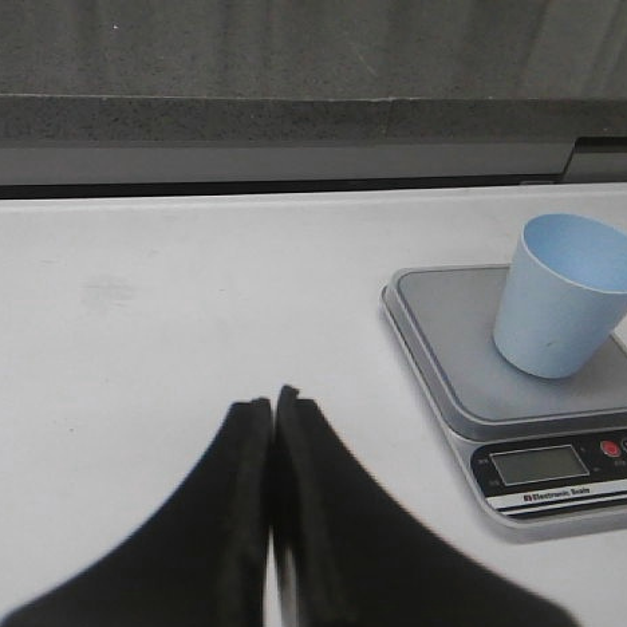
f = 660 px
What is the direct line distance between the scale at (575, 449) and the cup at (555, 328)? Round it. 8 centimeters
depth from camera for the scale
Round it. 40 centimeters
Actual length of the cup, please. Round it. 10 centimeters
